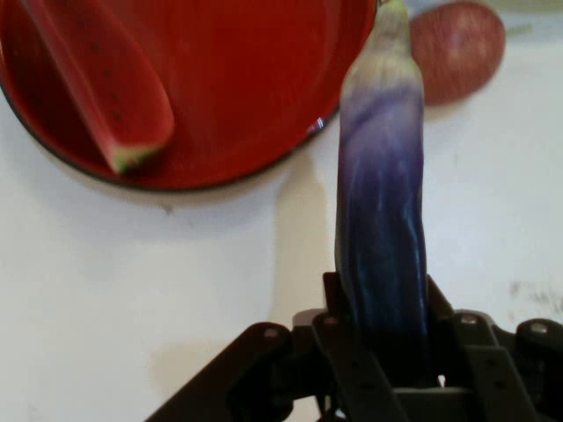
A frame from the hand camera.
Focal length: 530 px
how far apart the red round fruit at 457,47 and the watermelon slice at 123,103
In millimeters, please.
183 mm.

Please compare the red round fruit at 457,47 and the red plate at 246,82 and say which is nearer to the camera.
The red round fruit.

